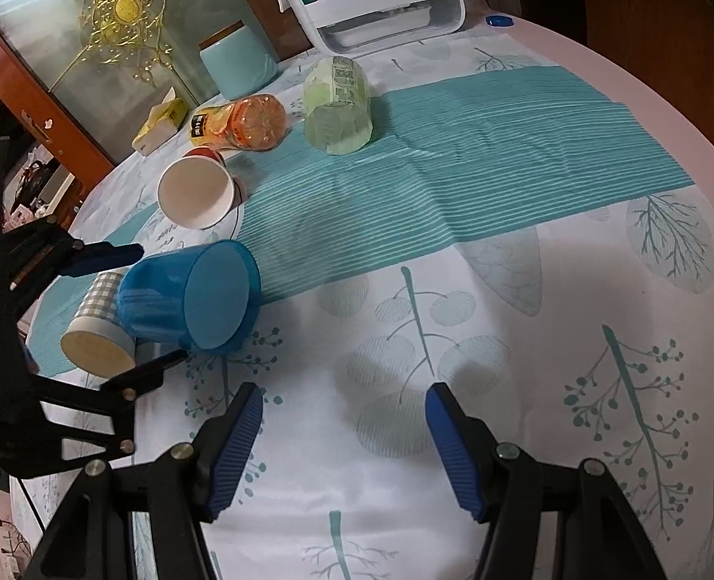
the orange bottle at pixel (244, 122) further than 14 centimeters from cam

yes

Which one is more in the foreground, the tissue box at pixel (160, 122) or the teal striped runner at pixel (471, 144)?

the teal striped runner

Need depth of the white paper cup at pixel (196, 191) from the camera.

0.254 meters

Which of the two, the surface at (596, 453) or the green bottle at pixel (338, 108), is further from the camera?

the green bottle at pixel (338, 108)

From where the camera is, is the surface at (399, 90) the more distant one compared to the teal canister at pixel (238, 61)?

no

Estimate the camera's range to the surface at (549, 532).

0.091 meters

